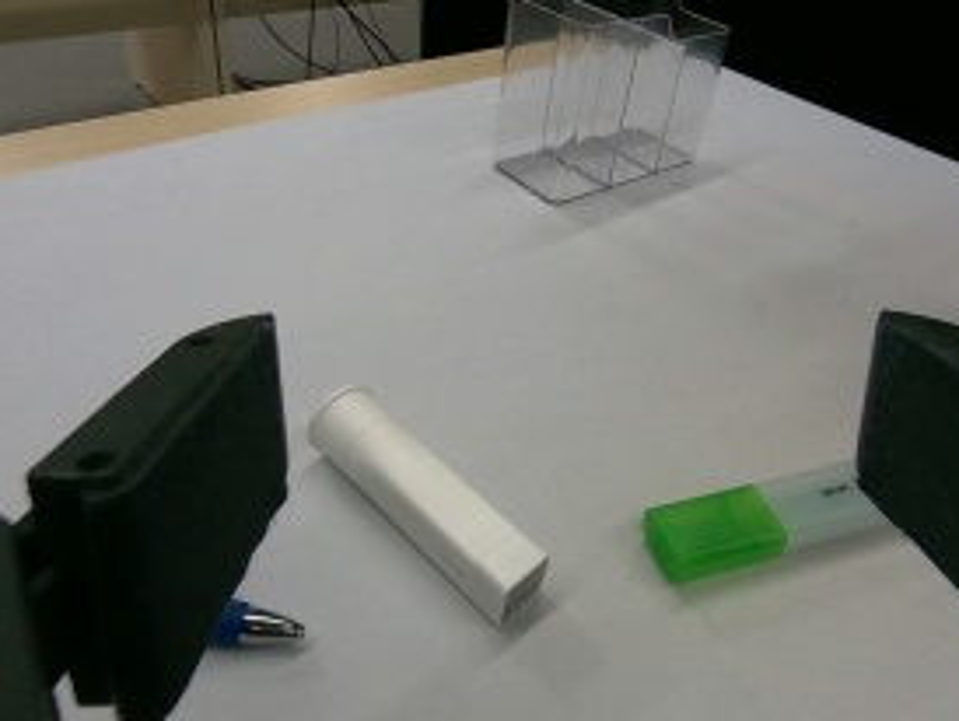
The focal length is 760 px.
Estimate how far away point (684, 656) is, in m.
0.218
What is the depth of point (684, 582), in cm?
23.0
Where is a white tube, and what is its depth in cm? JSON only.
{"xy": [428, 502], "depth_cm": 22.7}
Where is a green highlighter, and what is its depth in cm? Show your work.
Pixel: (754, 519)
Edge pixels: (755, 485), (772, 557)
Size in the image = sqrt((772 - 755)^2 + (557 - 485)^2) = 74 px
Physical size: about 2.3 cm
Depth = focal length * physical size / size in the image = 760 * 2.3 / 74 = 23.6 cm
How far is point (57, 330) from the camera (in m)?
0.299
